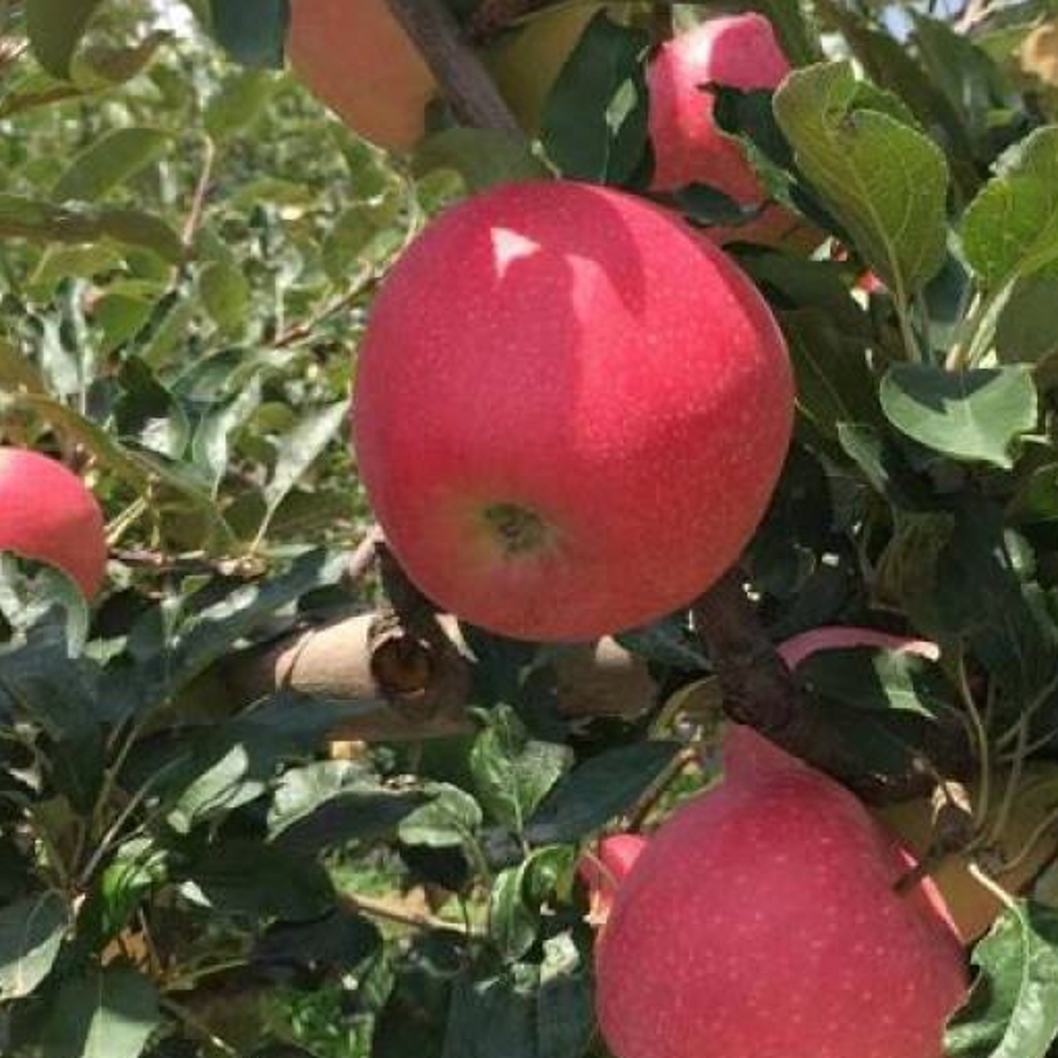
Distance (the partially hidden apple at pixel [570, 413], the point at [862, 878]): 133 mm.
the point at [781, 1032] distance from the point at [549, 883]: 132 mm.
proximity winner the point at [1013, 864] vs the point at [549, 883]: The point at [1013, 864].
